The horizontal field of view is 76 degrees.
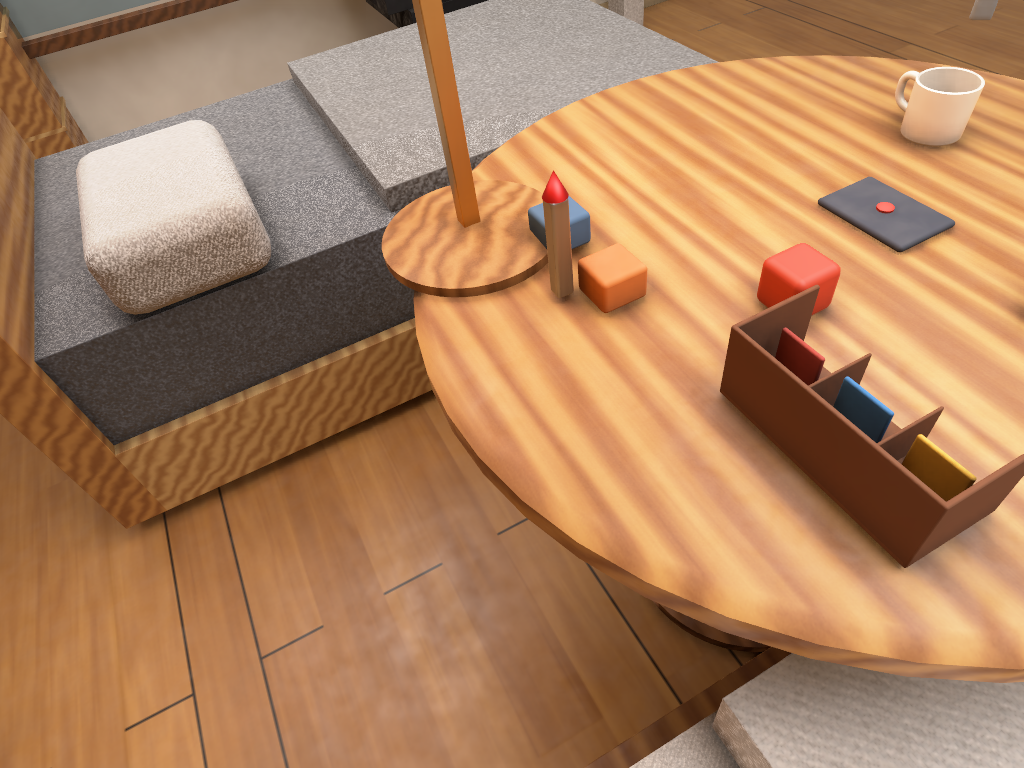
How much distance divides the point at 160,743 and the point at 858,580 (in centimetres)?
134.9

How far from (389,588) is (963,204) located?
1.24 m

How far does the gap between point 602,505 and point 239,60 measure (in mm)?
2930

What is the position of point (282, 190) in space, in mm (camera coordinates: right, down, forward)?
(-549, -463, 1569)

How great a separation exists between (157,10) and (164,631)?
87.63 inches

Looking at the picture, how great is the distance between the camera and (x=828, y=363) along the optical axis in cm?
66.5

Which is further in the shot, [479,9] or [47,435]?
[479,9]

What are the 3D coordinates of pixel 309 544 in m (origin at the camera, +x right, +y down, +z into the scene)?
(-0.477, 0.378, 1.546)

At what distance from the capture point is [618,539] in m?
0.56

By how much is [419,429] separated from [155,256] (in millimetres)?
761

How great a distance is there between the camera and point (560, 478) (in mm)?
610

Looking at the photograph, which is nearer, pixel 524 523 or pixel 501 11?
pixel 524 523

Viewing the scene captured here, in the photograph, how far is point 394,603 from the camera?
1.42 m

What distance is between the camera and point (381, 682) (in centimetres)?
131.5

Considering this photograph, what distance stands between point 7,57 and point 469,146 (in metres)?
1.79

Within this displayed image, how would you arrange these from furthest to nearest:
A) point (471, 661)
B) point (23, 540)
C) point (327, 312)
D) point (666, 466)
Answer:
point (23, 540)
point (327, 312)
point (471, 661)
point (666, 466)

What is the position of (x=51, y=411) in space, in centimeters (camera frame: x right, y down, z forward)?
(-90.9, 5.4, 129.5)

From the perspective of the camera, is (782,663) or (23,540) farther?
(23,540)

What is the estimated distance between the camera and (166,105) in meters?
2.77

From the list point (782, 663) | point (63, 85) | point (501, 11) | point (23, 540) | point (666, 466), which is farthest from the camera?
point (63, 85)

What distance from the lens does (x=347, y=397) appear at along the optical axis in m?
1.64

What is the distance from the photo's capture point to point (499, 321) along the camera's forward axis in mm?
764

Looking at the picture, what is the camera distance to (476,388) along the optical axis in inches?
27.47
